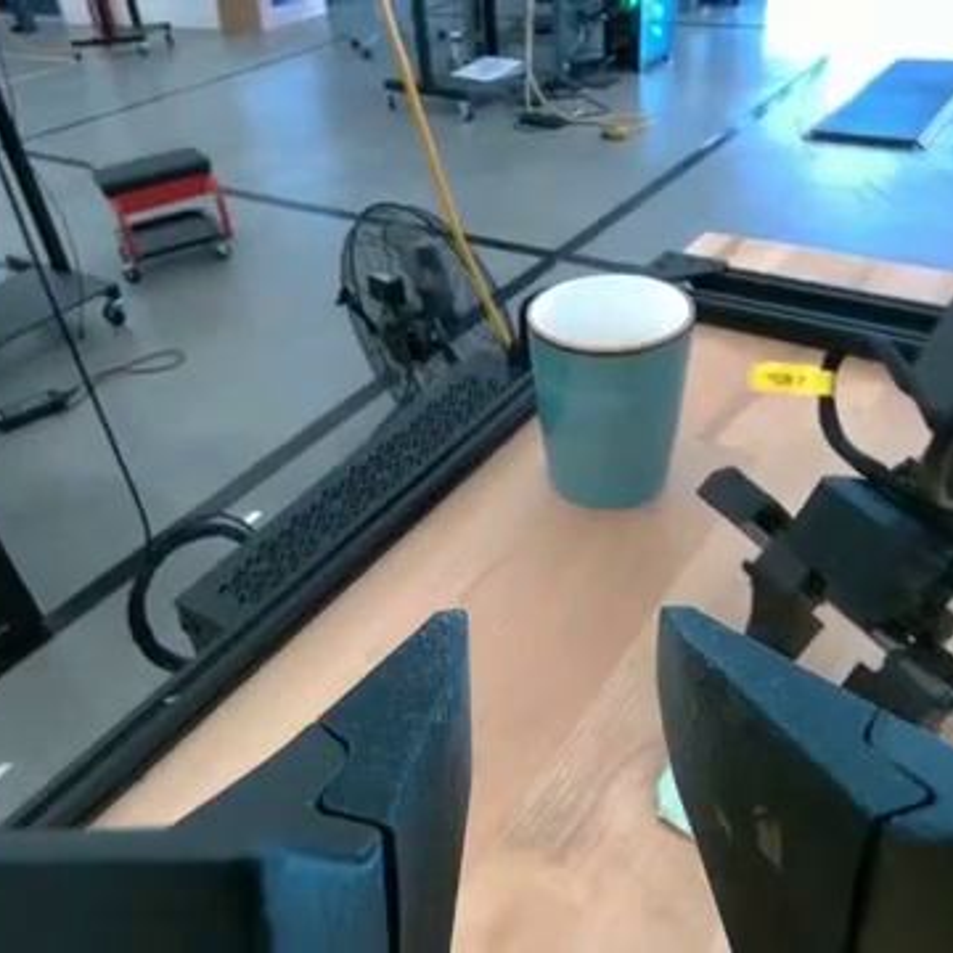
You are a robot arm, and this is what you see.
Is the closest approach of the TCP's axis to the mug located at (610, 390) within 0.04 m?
no
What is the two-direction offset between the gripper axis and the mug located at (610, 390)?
You'd move 2.3 in to the right and 2.1 in down.
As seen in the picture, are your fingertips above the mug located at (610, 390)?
No.
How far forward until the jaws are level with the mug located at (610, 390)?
Looks like 14.0 in.
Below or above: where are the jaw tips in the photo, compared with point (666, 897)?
The jaw tips appear above point (666, 897) in the photo.
